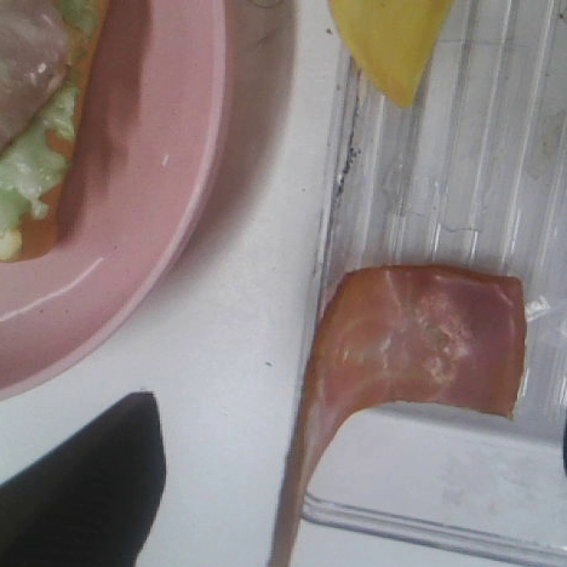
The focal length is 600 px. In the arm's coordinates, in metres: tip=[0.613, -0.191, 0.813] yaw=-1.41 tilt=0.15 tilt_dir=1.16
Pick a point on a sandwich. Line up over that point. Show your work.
Sandwich: pixel (29, 47)
Spot straight below the gripper: (374, 329)
Error right in the picture ≈ -0.090 m
Error up in the picture ≈ 0.073 m
Picture right, in the arm's axes = (cos(yaw), sin(yaw)) = (cos(-1.41), sin(-1.41)) = (0.160, -0.987)
Picture up, in the arm's axes = (-sin(yaw), cos(yaw)) = (0.987, 0.160)
Move = error right × picture right + error up × picture up = -0.090 × (0.160, -0.987) + 0.073 × (0.987, 0.160) = (0.058, 0.101) m
Target = tip + move = (0.613, -0.191) + (0.058, 0.101) = (0.671, -0.090) m
Distance to move = √(0.058² + 0.101²) = 0.116 m
Lined up to begin with (within 0.02 m)? 0.116 ≥ 0.02, so no
